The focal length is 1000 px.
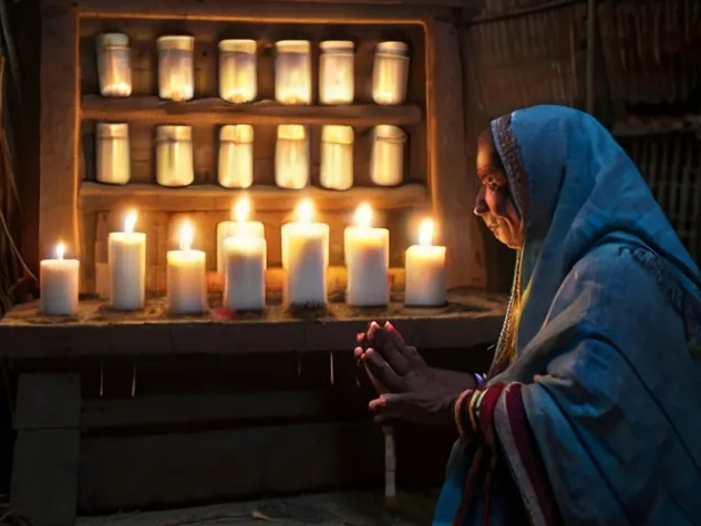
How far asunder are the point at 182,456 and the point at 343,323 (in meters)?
0.65

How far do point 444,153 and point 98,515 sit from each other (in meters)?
1.60

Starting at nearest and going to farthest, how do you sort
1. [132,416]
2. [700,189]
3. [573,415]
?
[573,415] → [132,416] → [700,189]

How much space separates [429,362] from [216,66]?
1.22 meters

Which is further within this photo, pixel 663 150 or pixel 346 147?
pixel 663 150

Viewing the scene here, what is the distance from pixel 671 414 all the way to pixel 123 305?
177cm

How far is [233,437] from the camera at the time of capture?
10.0 feet

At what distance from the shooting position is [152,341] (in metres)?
2.83

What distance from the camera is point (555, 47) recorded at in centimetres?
524

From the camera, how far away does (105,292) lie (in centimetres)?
325

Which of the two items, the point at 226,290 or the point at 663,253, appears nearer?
the point at 663,253

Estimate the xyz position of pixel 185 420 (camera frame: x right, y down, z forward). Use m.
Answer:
(-0.49, 0.47, 3.01)

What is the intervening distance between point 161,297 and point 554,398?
183 cm

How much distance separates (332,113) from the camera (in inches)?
132

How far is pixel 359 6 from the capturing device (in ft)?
10.9

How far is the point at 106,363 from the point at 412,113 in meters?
1.30

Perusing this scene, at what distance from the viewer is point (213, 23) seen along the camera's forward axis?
3.33 meters

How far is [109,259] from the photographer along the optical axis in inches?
123

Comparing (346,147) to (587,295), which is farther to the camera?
(346,147)

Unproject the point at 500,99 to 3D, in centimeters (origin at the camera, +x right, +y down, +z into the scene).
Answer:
(75, -82, 500)

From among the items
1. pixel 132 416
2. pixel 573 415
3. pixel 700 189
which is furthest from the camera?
pixel 700 189

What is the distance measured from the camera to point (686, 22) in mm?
5634

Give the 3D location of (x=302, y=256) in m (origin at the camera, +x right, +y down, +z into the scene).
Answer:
(-0.14, -0.02, 2.97)
